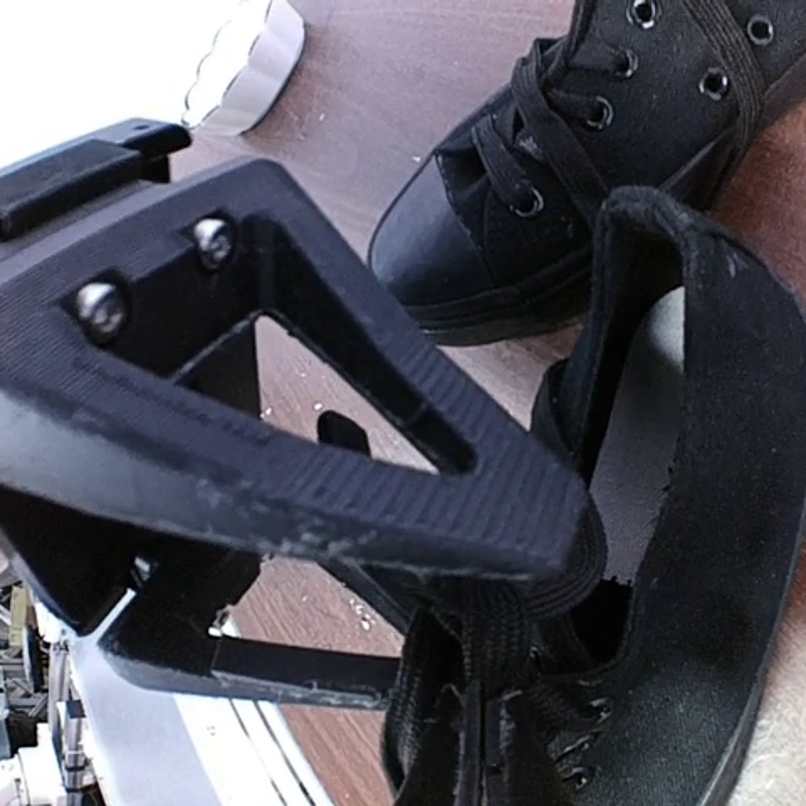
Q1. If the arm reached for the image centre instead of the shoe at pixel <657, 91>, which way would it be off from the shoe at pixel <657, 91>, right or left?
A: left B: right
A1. A

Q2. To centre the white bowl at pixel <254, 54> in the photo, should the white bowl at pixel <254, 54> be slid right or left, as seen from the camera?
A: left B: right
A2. B

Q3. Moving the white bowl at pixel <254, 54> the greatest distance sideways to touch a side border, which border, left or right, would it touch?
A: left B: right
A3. B

